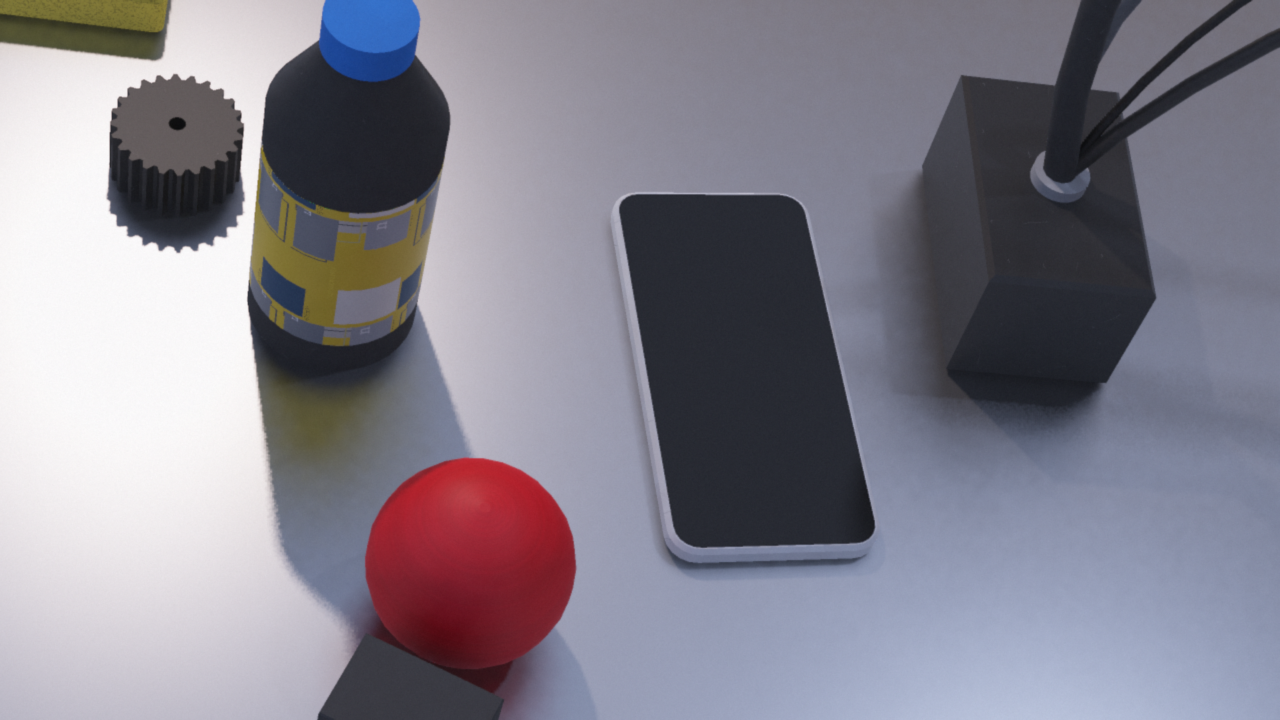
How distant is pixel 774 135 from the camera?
3.131 ft

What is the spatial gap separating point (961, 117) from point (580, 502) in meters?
0.208

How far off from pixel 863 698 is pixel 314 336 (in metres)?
0.222

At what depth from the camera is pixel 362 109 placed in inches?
29.94

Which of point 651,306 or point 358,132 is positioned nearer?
point 358,132

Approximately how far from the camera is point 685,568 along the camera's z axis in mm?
832

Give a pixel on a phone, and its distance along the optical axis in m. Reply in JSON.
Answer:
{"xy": [741, 379], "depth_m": 0.872}

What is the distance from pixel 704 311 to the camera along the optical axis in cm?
88.7

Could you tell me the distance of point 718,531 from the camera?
0.833 metres

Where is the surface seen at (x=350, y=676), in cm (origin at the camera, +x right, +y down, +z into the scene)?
(-8.6, 9.4, 73.2)

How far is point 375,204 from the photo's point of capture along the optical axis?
780 mm

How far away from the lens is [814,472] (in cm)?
85.5

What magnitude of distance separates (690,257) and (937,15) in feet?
0.600

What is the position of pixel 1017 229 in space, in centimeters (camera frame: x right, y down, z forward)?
(13.4, -4.6, 87.2)

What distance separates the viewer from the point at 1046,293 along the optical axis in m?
0.864

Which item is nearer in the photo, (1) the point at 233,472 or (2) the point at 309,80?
(2) the point at 309,80

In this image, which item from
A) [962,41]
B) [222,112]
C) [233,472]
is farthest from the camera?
[962,41]

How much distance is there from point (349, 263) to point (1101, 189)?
0.912 feet

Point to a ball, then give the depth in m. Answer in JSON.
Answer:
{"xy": [470, 563], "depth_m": 0.746}
